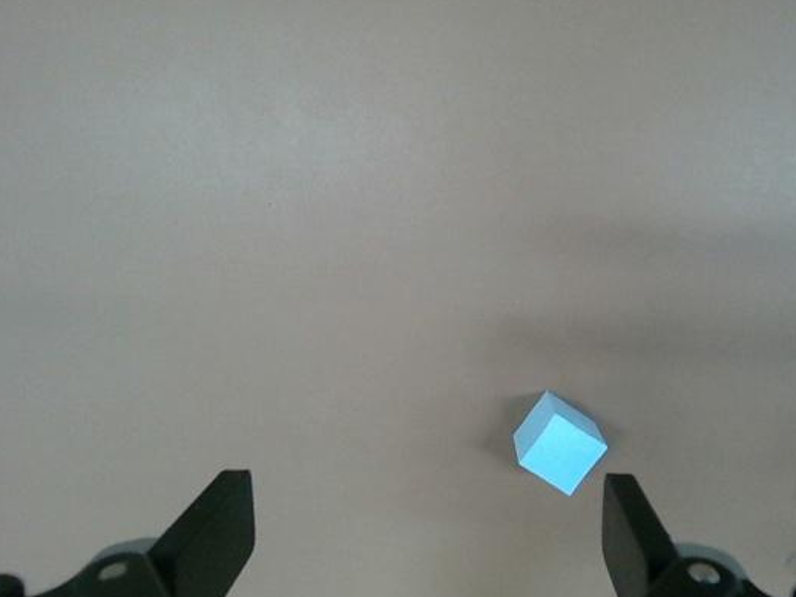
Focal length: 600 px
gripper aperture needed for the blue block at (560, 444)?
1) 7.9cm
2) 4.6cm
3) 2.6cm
1) 7.9cm
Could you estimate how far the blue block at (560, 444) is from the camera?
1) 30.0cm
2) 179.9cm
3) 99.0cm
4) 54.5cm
4) 54.5cm
